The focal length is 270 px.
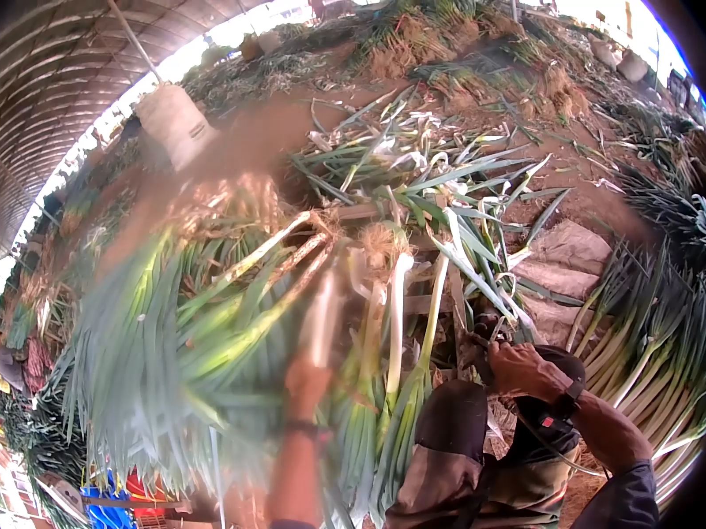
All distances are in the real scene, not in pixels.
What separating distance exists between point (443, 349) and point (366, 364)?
0.360 meters

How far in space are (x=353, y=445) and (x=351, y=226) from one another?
0.734 metres

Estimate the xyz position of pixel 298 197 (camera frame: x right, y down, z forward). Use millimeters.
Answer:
(-261, -327, 1281)

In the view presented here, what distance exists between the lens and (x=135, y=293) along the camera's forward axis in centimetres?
43.9

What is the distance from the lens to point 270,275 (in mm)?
576

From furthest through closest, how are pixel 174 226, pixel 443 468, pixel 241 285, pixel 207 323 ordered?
pixel 174 226
pixel 241 285
pixel 207 323
pixel 443 468

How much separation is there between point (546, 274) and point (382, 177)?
2.553 ft

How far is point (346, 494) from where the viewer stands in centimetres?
41.1

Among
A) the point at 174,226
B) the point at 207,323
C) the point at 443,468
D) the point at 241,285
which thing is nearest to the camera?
the point at 443,468

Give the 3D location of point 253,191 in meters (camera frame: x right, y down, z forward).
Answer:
(-0.329, -0.248, 0.845)

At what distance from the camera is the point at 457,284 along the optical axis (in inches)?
24.09

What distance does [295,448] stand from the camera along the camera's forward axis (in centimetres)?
31.7

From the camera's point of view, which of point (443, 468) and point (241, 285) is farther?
point (241, 285)

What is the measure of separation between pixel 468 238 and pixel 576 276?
0.513 meters

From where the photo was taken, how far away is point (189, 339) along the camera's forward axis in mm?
436

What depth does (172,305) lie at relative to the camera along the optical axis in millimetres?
447

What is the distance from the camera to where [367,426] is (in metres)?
0.473

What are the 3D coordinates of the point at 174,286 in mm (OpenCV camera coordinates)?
(-379, 45, 490)

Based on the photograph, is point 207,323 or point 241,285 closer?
point 207,323

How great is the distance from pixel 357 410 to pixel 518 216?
97.4cm

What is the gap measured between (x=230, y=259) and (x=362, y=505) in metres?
0.649

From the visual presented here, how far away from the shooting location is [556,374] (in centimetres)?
29.9

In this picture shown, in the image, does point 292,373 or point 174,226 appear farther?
point 174,226
